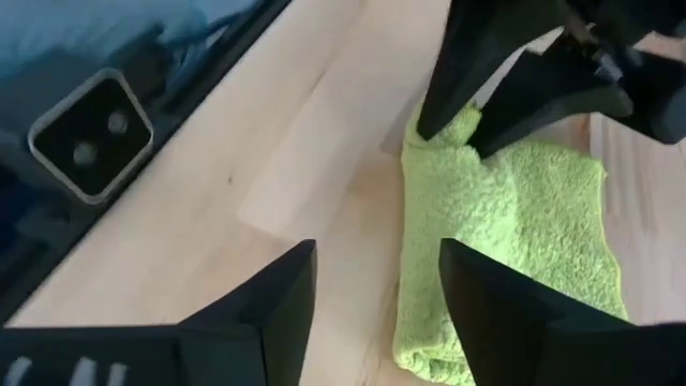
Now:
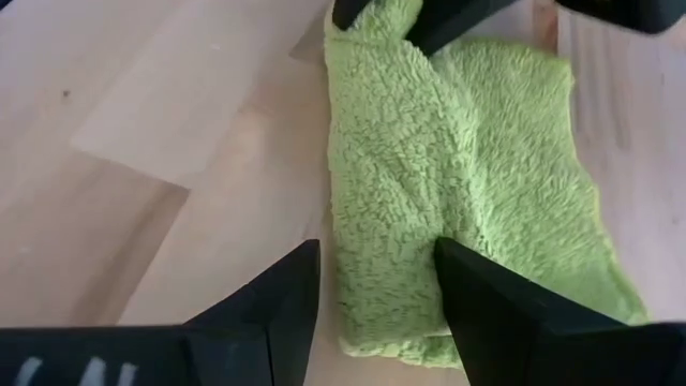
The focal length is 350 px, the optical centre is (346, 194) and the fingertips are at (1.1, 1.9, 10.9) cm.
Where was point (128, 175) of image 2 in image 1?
[271, 239]
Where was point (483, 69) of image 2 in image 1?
[528, 164]
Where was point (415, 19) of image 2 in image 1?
[474, 130]
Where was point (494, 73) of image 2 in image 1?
[537, 167]
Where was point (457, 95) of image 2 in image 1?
[504, 185]
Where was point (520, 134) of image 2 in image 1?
[557, 218]
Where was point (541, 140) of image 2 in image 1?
[575, 224]
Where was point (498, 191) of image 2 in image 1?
[536, 263]
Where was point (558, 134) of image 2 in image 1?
[590, 220]
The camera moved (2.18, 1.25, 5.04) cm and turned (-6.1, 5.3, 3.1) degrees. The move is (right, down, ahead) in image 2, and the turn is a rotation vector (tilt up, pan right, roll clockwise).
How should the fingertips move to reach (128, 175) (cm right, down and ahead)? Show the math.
In image 1: (271, 239)
Lens distortion: small
With the camera's turn undone = (271, 239) rotated by (6.1, -5.3, -3.1) degrees = (239, 207)
Parallax in x = 239 − 128 = 111 px
Pixels from centre = 239 − 346 = -107 px
Depth = (focal length × move right − pixels from centre × move ahead) / parallax = (350 × 2.18 − (-107) × 5.04) / 111 = (763 − (-539.28)) / 111 = 1302.28 / 111 = 11.7 cm
Right of the camera = (x − centre x) × depth / focal length = (128 − 346) × 11.7 / 350 = -7.3 cm
Down from the camera = (y − centre y) × depth / focal length = (175 − 194) × 11.7 / 350 = -0.6 cm
Offset = (right, down, depth) − fingertips = (-7.3, -0.6, 11.7) − (1.1, 1.9, 10.9) = (-8.4, -2.5, 0.8) cm
Between the fingers? no
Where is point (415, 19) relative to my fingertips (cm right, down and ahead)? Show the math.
In image 1: (474, 130)
Lens distortion: small
With the camera's turn undone = (474, 130) rotated by (6.1, -5.3, -3.1) degrees = (437, 87)
Parallax in y = 87 − 19 = 68 px
Pixels from centre = 87 − 194 = -107 px
Depth = (focal length × move down − pixels from centre × move ahead) / parallax = (350 × 1.25 − (-107) × 5.04) / 68 = (437.5 − (-539.28)) / 68 = 976.78 / 68 = 14.4 cm
Right of the camera = (x − centre x) × depth / focal length = (415 − 346) × 14.4 / 350 = 2.8 cm
Down from the camera = (y − centre y) × depth / focal length = (19 − 194) × 14.4 / 350 = -7.2 cm
Offset = (right, down, depth) − fingertips = (2.8, -7.2, 14.4) − (1.1, 1.9, 10.9) = (1.7, -9.1, 3.5) cm
Between the fingers? no
